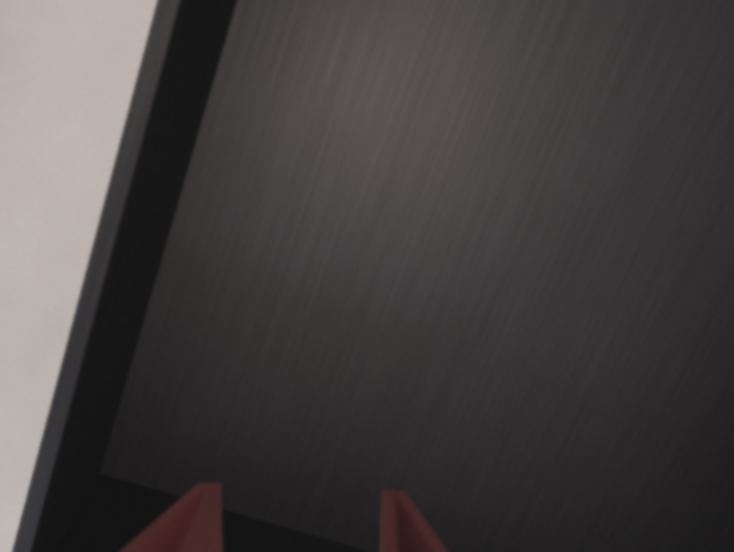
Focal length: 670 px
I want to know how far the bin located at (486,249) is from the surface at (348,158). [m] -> Just about 0.040 metres.
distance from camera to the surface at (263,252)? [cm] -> It's roughly 16.3 centimetres from the lens.
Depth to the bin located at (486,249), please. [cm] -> I'd say 16.5 centimetres.
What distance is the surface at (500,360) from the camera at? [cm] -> Close to 17.4 centimetres.
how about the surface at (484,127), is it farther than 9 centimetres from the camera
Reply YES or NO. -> YES.
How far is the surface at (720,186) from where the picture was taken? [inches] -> Roughly 6.4 inches from the viewpoint.
